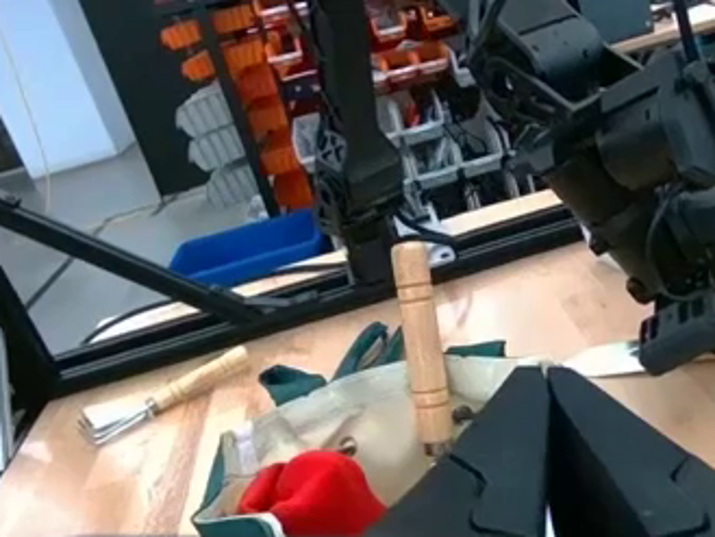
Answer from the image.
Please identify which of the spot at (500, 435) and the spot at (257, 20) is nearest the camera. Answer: The spot at (500, 435)
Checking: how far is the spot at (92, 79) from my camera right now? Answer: Approximately 5.24m
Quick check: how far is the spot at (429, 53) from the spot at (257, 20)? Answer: Approximately 0.66m
